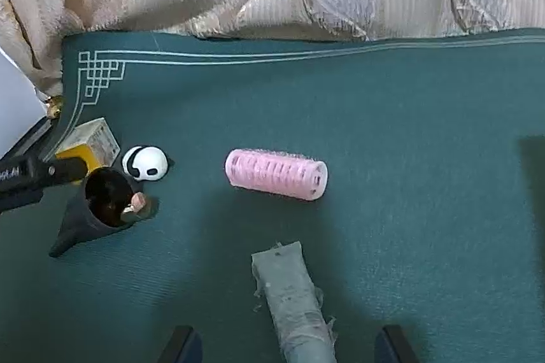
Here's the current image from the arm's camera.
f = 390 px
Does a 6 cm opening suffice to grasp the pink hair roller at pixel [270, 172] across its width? Yes.
